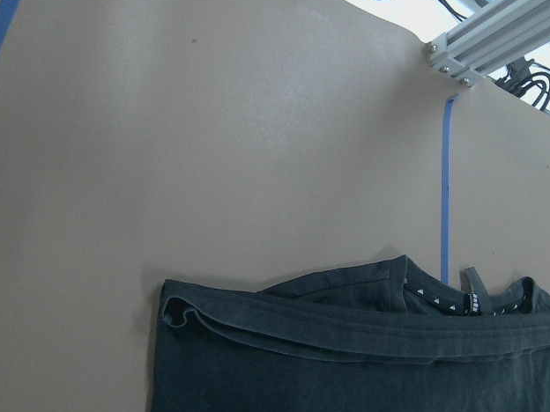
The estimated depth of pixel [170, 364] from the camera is 10.4in.
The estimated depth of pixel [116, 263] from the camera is 10.4in.
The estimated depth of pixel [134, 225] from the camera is 10.8in.
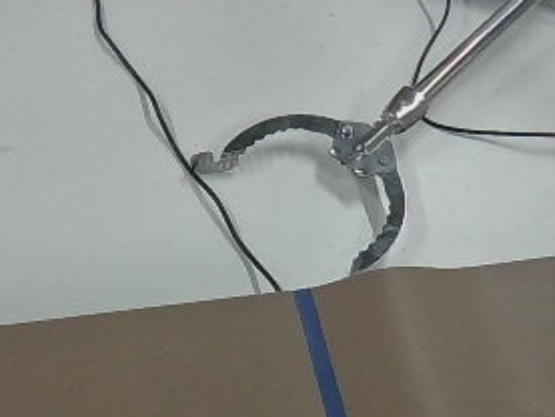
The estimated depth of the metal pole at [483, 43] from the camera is 29.3in.
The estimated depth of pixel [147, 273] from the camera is 24.6in.
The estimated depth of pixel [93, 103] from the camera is 27.7in.
